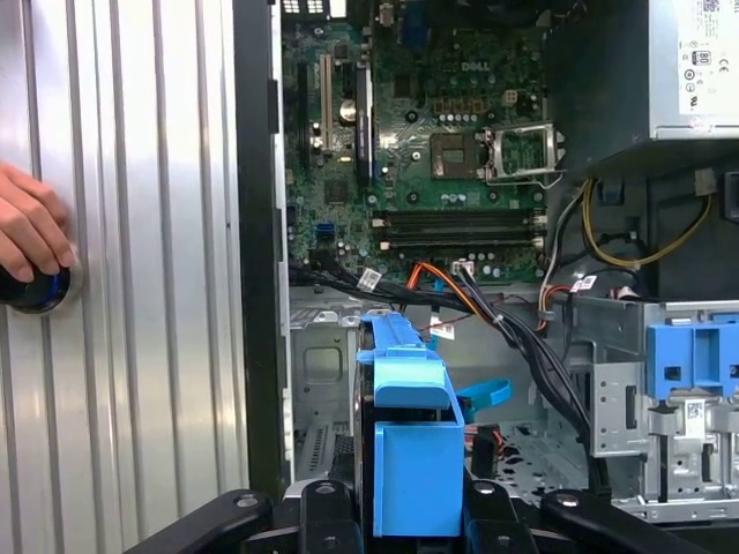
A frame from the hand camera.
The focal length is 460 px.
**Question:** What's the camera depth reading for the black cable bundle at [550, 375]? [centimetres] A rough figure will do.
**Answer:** Approximately 34 cm

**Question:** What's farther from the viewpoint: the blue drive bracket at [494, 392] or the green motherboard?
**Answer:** The green motherboard

